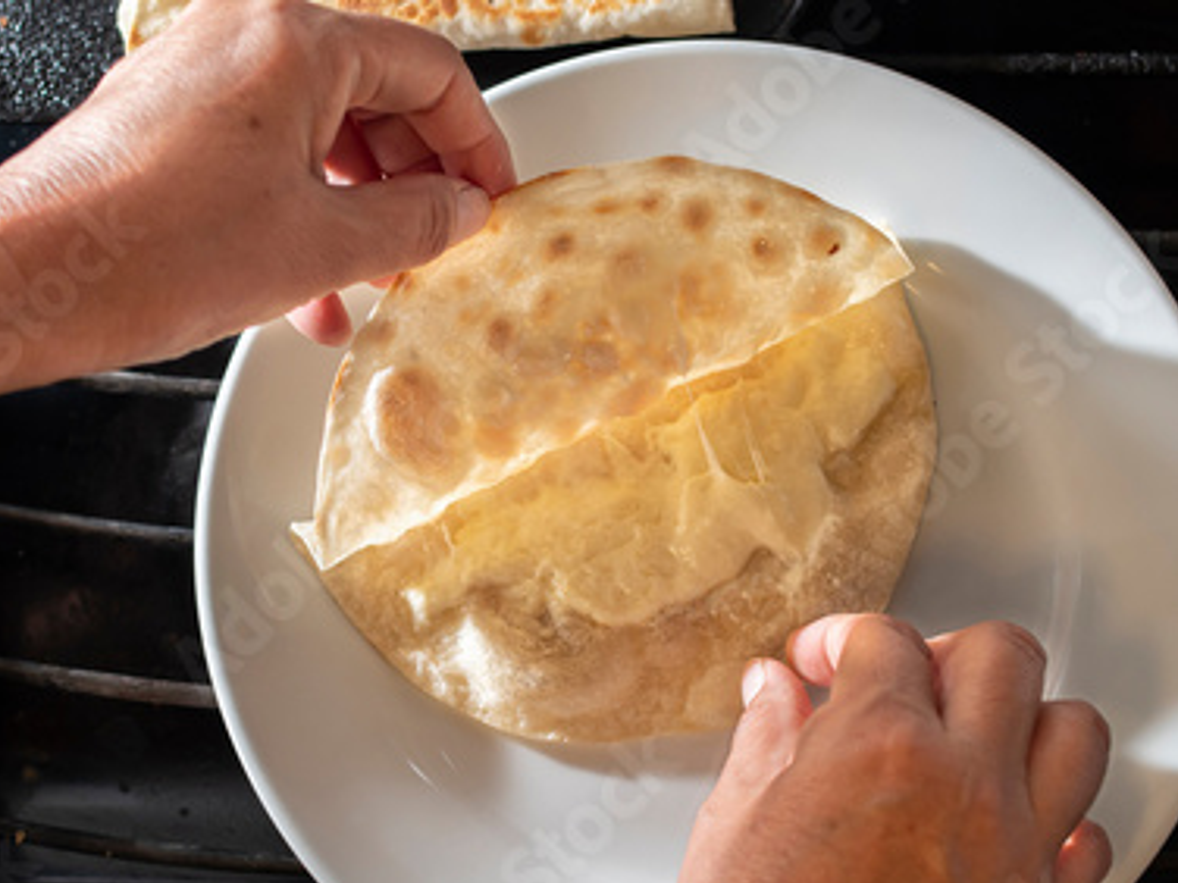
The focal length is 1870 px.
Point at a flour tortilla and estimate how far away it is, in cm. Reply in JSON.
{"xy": [628, 446], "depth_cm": 55.4}
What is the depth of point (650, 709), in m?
0.545
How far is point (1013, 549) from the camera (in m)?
0.541
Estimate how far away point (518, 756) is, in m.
0.553
